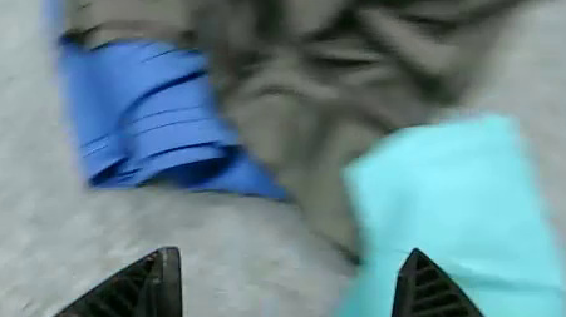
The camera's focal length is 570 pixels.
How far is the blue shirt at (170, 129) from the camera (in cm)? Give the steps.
Actual size ≈ 6.5 cm
Endpoints: (167, 181), (177, 48)
Size in pixels = √((177 − 167)² + (181 − 48)²) = 133 px
Distance from the camera = focal length × actual size ÷ size in pixels = 570 × 6.5 ÷ 133 = 27.9 cm
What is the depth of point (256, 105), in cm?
26.8
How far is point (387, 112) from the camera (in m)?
0.293
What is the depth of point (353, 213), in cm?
27.9
